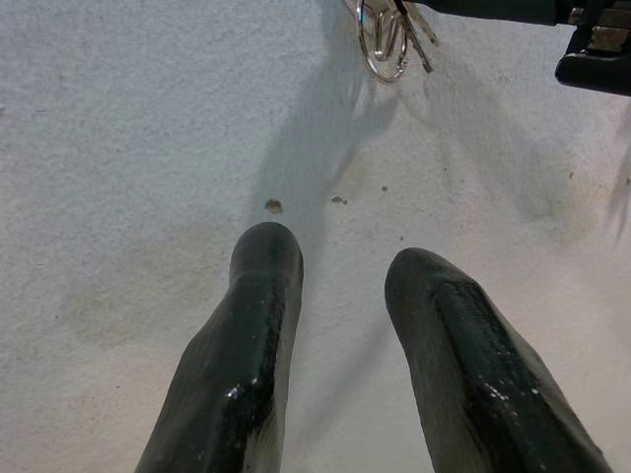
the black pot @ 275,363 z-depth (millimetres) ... not in this picture
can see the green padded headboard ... N
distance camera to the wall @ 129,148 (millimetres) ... 164
